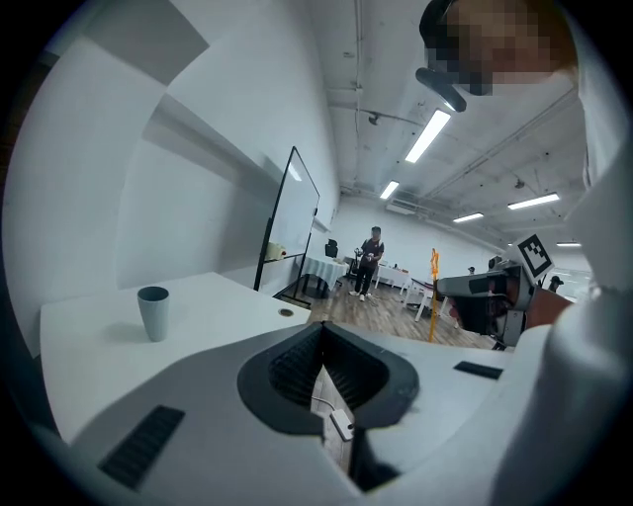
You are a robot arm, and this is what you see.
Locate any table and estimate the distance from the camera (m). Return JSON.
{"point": [208, 306], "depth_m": 0.45}

